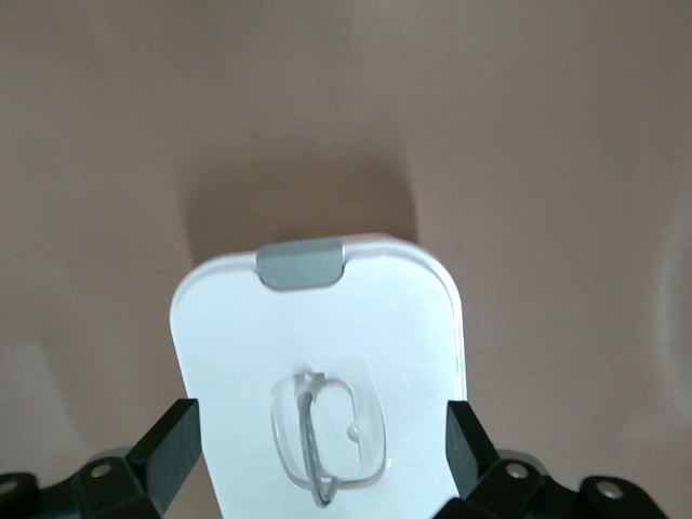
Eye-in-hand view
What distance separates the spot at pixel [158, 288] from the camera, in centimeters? Approx. 49.6 cm.
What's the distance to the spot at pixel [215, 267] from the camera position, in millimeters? Approx. 326 mm.
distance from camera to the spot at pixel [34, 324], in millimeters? Approx. 517 mm.
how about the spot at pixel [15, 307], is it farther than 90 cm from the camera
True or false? False.
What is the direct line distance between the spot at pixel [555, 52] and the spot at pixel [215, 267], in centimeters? Approx. 37.6 cm.
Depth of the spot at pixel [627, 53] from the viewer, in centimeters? Approx. 40.1 cm.
